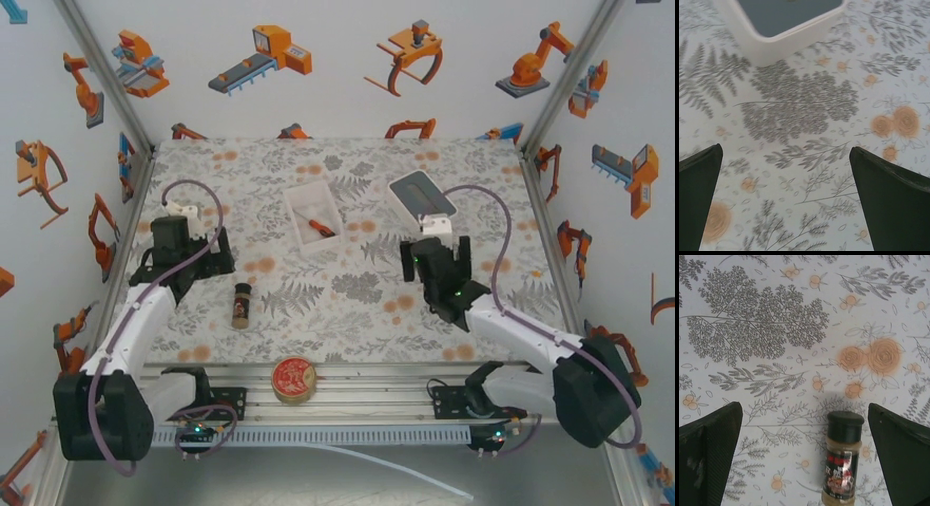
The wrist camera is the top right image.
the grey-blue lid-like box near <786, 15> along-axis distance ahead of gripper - 0.14 metres
